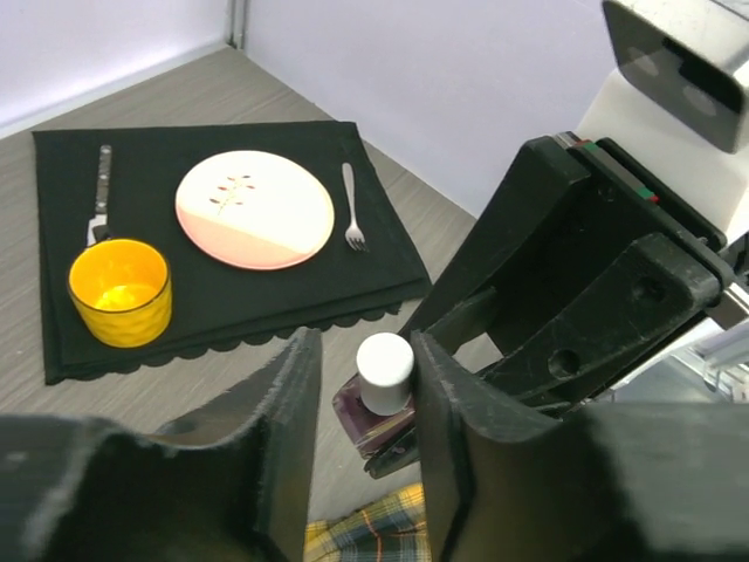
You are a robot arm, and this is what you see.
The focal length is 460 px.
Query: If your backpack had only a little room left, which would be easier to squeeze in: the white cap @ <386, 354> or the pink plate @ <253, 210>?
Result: The white cap.
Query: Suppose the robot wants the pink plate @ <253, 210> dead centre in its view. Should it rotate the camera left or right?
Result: Left.
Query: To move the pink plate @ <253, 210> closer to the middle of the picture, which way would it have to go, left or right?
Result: Right.
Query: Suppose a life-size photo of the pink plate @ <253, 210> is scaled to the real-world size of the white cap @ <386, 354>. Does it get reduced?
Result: Yes.
